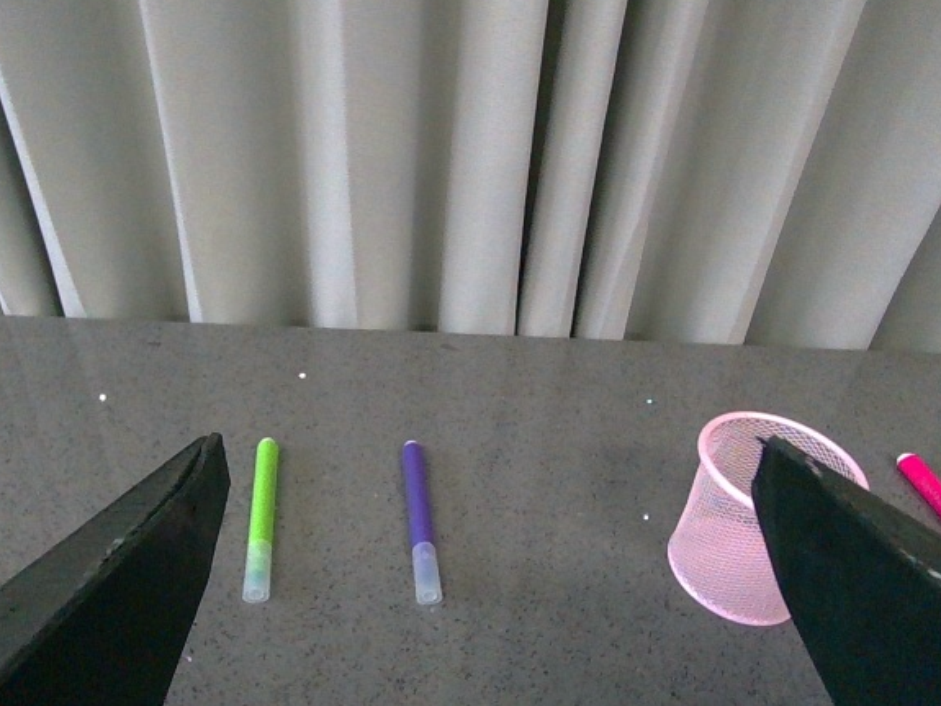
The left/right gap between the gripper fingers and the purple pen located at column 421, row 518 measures 11 millimetres left.
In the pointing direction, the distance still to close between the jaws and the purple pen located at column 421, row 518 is 238 millimetres.
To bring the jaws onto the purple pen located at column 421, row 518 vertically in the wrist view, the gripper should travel 263 millimetres down.
